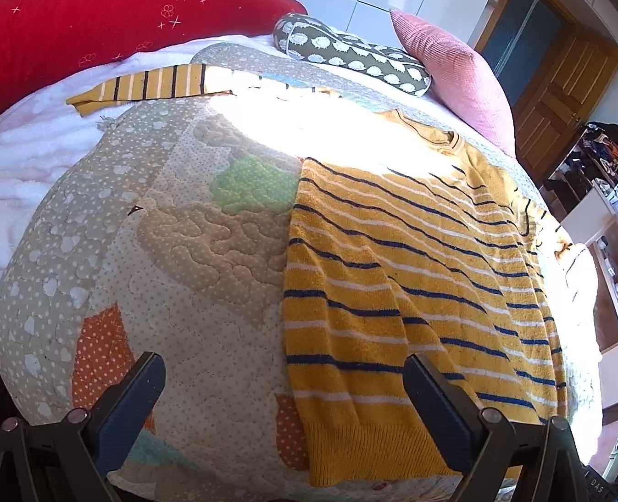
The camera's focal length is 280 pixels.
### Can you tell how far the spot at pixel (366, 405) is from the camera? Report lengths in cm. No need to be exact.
~15 cm

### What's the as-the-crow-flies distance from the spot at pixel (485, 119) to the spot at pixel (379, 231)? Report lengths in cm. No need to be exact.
~63 cm

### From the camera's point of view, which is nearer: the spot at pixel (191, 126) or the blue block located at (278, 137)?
No blue block in this image

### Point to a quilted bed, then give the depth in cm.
(175, 257), 18 cm

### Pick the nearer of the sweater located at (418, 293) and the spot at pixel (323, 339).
The spot at pixel (323, 339)

